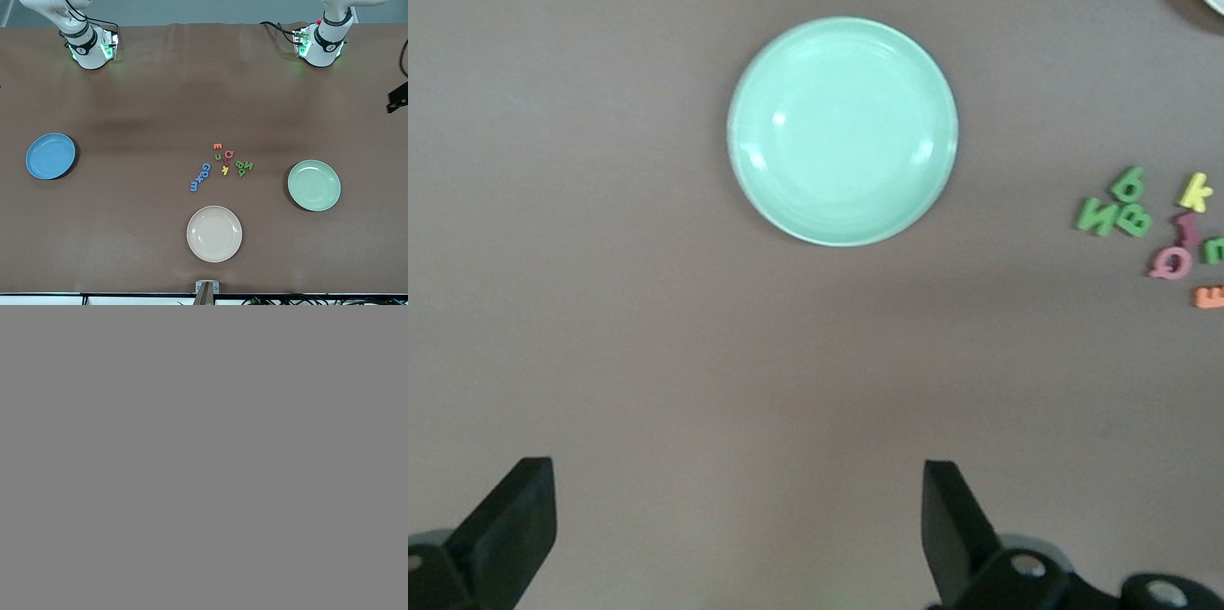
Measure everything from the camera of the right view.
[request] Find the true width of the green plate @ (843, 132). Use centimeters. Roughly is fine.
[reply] approx. 20 cm
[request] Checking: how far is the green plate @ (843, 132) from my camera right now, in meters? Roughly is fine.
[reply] approx. 0.58 m
